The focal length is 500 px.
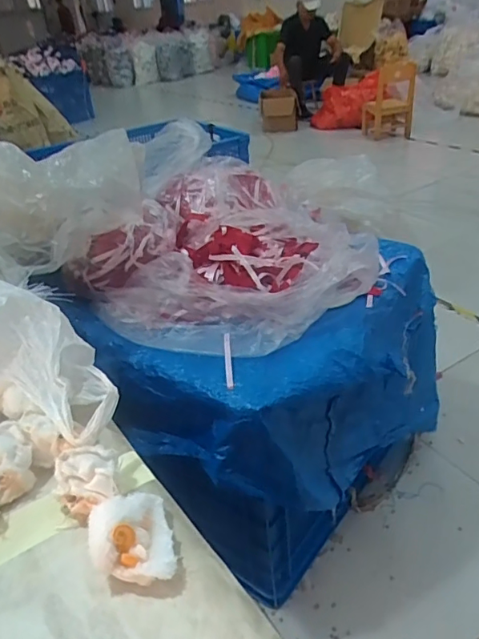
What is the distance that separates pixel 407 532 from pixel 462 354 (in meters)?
0.694

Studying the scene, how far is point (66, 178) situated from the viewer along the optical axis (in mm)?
878

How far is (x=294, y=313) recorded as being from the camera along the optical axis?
34.25 inches

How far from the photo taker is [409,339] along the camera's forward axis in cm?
104.2

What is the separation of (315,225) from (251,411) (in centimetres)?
42.8

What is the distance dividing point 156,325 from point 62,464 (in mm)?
538

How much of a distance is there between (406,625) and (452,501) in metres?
0.321

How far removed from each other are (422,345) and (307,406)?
38.5cm

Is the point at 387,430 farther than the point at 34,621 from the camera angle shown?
Yes

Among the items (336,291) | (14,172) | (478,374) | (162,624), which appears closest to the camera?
(162,624)

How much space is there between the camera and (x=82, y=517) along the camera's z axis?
39.1cm

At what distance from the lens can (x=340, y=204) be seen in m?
1.840

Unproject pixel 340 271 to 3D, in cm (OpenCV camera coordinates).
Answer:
(16.4, -7.9, 82.1)

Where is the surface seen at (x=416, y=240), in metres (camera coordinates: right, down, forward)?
(0.739, -0.330, 2.107)

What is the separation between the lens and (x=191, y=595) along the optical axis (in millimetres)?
335

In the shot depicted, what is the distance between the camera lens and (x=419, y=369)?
1.134 metres

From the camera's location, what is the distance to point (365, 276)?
2.879 ft

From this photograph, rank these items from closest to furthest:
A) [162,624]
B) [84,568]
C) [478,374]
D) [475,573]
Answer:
[162,624] < [84,568] < [475,573] < [478,374]

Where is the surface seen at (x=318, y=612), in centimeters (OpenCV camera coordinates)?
(15.5, 57.3, 98.6)

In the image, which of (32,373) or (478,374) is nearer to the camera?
(32,373)

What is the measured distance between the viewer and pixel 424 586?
101.5 centimetres

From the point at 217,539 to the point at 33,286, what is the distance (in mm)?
584
